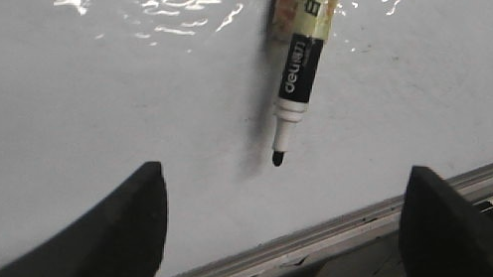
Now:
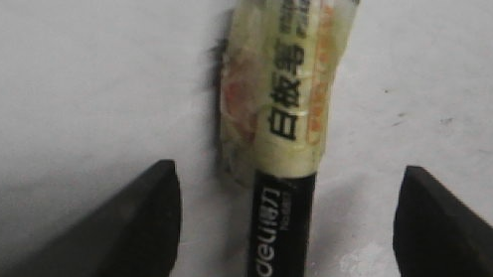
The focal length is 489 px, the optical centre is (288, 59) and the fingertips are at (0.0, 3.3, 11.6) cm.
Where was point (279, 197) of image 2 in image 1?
[304, 47]
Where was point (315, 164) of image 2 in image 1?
[325, 34]
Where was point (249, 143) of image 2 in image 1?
[291, 19]
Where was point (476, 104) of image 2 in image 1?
[414, 53]
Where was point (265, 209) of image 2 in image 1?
[296, 54]
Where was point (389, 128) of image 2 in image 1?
[361, 52]
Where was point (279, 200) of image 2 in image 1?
[304, 48]
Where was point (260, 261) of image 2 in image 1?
[288, 83]
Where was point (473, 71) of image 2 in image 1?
[414, 31]
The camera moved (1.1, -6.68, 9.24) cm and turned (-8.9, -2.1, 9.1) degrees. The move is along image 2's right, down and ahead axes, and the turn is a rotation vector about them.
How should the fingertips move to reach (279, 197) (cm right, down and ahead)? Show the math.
Same point in image 1: (304, 47)
Lens distortion: small
Without the rotation = (304, 47) rotated by (8.9, 2.1, -9.1) degrees = (314, -34)
Parallax in y = -34 − 197 = -231 px
Pixels from centre = -34 − 59 = -93 px
Depth = (focal length × move down − pixels from centre × move ahead) ÷ parallax = (489 × (-6.68) − (-93) × 9.24) ÷ (-231) = (-3266.52 − (-859.32)) ÷ (-231) = -2407.2 ÷ (-231) = 10.4 cm
Right of the camera = (x − centre x) × depth ÷ focal length = (279 − 288) × 10.4 ÷ 489 = -0.2 cm
Down from the camera = (y − centre y) × depth ÷ focal length = (197 − 59) × 10.4 ÷ 489 = 2.9 cm
From the fingertips = (right, down, depth) − fingertips = (-0.2, 2.9, 10.4) − (0.0, 3.3, 11.6) = (-0.2, -0.4, -1.2) cm
Is that point where the fingertips would close? yes
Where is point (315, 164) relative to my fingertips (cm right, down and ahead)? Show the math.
Same point in image 1: (325, 34)
Lens distortion: small
Without the rotation = (325, 34) rotated by (8.9, 2.1, -9.1) degrees = (333, -50)
Parallax in y = -50 − 164 = -214 px
Pixels from centre = -50 − 59 = -109 px
Depth = (focal length × move down − pixels from centre × move ahead) ÷ parallax = (489 × (-6.68) − (-109) × 9.24) ÷ (-214) = (-3266.52 − (-1007.16)) ÷ (-214) = -2259.36 ÷ (-214) = 10.6 cm
Right of the camera = (x − centre x) × depth ÷ focal length = (315 − 288) × 10.6 ÷ 489 = 0.6 cm
Down from the camera = (y − centre y) × depth ÷ focal length = (164 − 59) × 10.6 ÷ 489 = 2.3 cm
From the fingertips = (right, down, depth) − fingertips = (0.6, 2.3, 10.6) − (0.0, 3.3, 11.6) = (0.6, -1.0, -1.0) cm
Is that point where the fingertips would close? maybe
